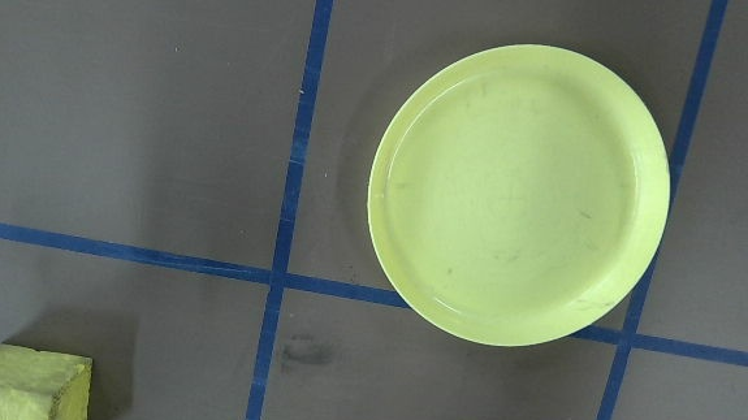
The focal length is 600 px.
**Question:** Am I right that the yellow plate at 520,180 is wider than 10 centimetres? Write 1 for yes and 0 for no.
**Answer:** 1

